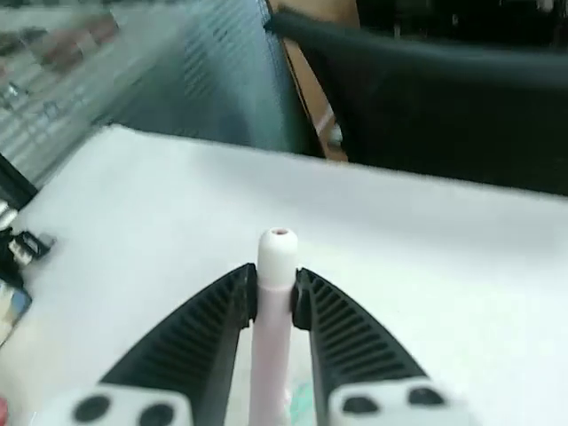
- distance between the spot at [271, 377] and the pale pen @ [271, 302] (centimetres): 3.4
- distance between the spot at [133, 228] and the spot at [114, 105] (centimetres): 35.0
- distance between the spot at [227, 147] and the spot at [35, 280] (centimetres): 30.2
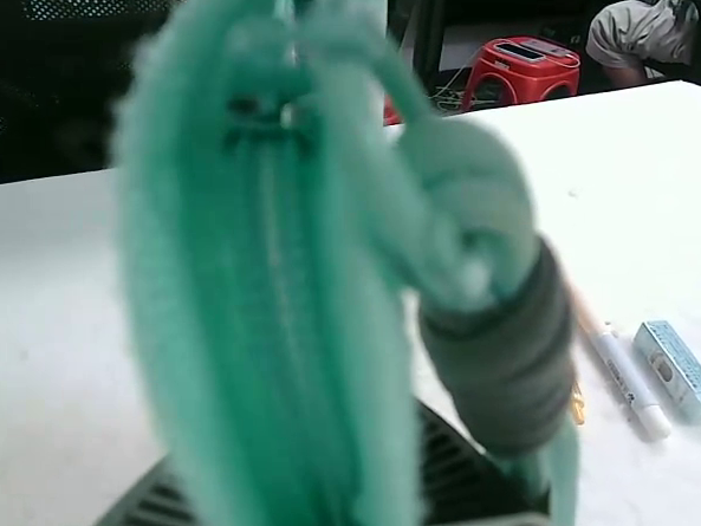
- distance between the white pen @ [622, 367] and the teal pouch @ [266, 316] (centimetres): 26.9
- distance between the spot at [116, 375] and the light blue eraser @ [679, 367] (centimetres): 29.5
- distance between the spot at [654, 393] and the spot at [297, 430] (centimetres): 26.9
